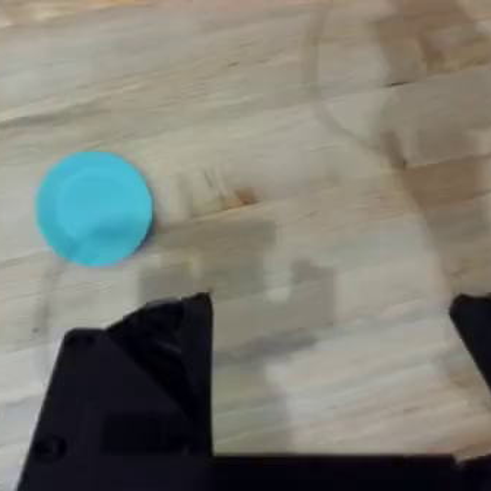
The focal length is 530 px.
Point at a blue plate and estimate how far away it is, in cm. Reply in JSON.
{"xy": [94, 196], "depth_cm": 53.8}
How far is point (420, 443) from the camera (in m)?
0.566
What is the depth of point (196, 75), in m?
0.550
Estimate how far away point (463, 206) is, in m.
0.568
